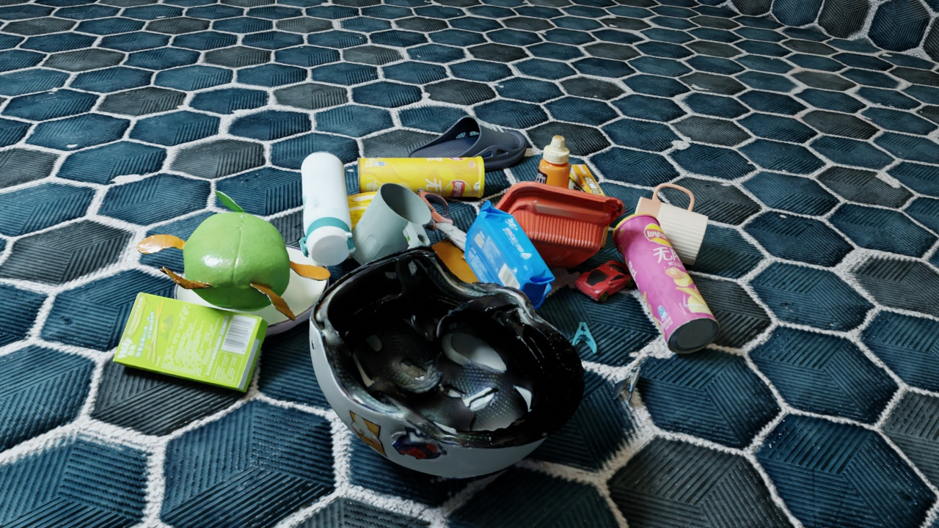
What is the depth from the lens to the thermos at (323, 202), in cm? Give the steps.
Edge pixels: (314, 152), (330, 266)
Physical size across the line of sight: about 16.7 cm
Apparent size = sqrt((330 - 314)^2 + (266 - 152)^2) = 115 px
Focal length: about 670 px
Distance = focal length * physical size / apparent size = 670 * 16.7 / 115 = 97.3 cm
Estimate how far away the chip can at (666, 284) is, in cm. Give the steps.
Edge pixels: (629, 216), (700, 348)
Physical size across the line of sight: about 20.5 cm
Apparent size = sqrt((700 - 629)^2 + (348 - 216)^2) = 150 px
Distance = focal length * physical size / apparent size = 670 * 20.5 / 150 = 91.6 cm
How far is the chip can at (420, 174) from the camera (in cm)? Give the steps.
Edge pixels: (358, 177), (484, 177)
Physical size across the line of sight: about 21.6 cm
Apparent size = 484 - 358 = 126 px
Distance = focal length * physical size / apparent size = 670 * 21.6 / 126 = 114.9 cm
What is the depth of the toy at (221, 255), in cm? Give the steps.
Edge pixels: (137, 245), (329, 276)
Physical size across the line of sight: about 23.6 cm
Apparent size = sqrt((329 - 137)^2 + (276 - 245)^2) = 194 px
Distance = focal length * physical size / apparent size = 670 * 23.6 / 194 = 81.5 cm
